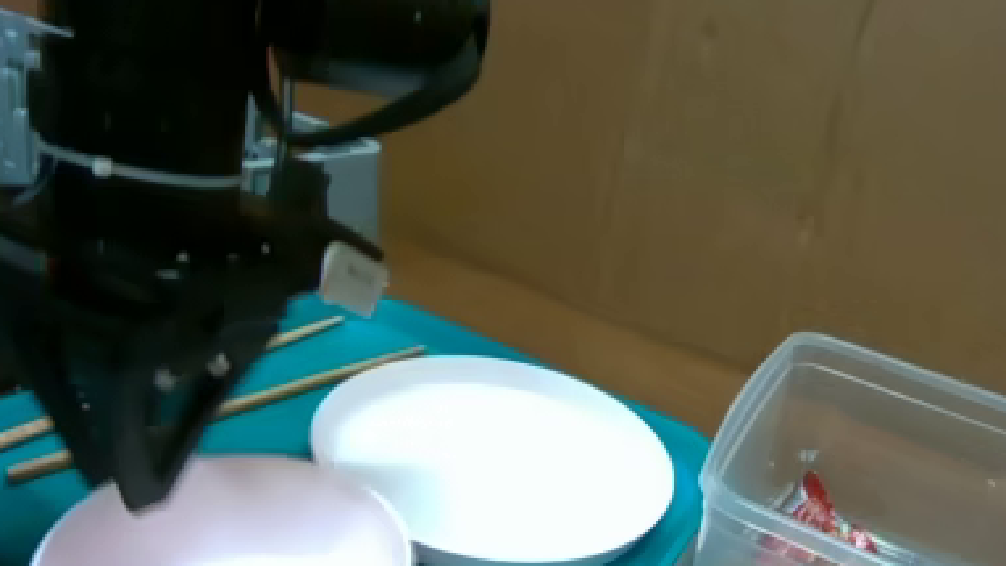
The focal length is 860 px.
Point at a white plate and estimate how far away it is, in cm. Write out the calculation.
Pixel: (514, 467)
Endpoints: (312, 443), (669, 494)
Span in the image = sqrt((669 - 312)^2 + (494 - 443)^2) = 361 px
Actual span ≈ 17.9 cm
Depth = focal length * actual span / span in the image = 860 * 17.9 / 361 = 42.6 cm
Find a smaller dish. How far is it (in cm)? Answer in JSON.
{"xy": [269, 551], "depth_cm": 32.2}
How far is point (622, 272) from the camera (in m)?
0.68
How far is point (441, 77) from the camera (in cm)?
28.0
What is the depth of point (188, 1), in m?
0.23
